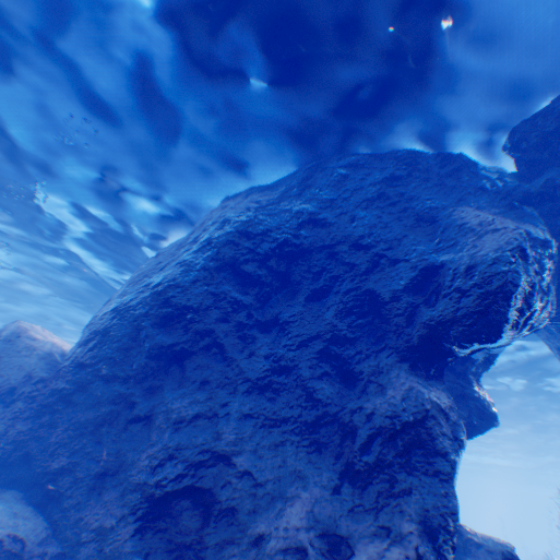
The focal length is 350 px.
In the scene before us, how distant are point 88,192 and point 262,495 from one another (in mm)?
9981

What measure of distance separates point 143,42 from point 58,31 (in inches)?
66.9

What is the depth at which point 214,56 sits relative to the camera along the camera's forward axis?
728 centimetres

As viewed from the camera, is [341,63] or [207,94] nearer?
[341,63]

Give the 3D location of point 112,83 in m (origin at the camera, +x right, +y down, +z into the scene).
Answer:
(-3.62, -4.22, 8.07)

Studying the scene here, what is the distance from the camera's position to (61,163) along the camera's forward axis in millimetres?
10232

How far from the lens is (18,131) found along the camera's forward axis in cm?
956

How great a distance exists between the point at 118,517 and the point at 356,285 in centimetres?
614

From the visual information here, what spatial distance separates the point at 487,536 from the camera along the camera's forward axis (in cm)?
558

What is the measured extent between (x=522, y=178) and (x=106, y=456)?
10497mm

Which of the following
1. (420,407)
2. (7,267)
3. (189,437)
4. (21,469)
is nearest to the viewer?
(420,407)

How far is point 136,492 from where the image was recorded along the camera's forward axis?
582 centimetres

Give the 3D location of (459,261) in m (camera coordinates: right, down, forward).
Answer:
(3.24, -0.31, 6.28)

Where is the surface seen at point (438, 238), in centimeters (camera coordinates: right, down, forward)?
(326, -82, 718)

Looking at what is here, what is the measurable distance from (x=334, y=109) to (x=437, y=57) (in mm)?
2064

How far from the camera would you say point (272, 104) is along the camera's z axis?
25.8ft

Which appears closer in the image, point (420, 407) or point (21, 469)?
point (420, 407)

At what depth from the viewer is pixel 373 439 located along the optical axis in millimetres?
5556

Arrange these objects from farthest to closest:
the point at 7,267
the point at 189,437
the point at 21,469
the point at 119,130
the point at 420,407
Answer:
the point at 7,267 → the point at 119,130 → the point at 21,469 → the point at 189,437 → the point at 420,407

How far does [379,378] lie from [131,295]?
571cm

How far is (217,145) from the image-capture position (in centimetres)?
896

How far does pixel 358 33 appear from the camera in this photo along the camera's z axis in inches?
259
